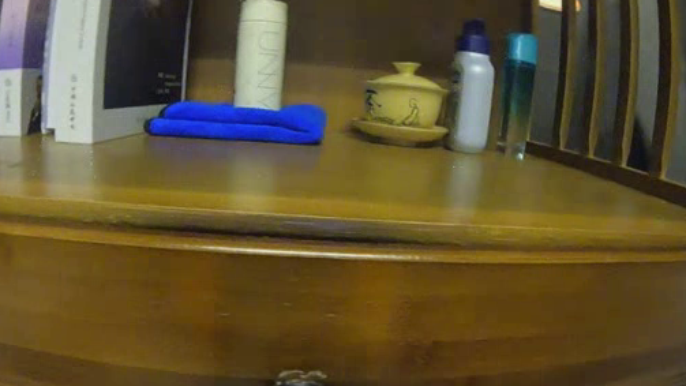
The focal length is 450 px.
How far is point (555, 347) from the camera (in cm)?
15.0
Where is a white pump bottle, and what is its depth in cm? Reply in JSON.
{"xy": [262, 40], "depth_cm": 35.1}
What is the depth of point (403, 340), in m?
0.146
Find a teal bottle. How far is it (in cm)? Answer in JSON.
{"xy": [518, 93], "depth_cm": 37.8}
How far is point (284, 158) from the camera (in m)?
0.258
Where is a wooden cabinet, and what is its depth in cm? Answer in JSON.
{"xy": [280, 313], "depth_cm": 14.4}
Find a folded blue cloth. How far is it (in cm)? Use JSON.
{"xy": [237, 123], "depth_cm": 33.4}
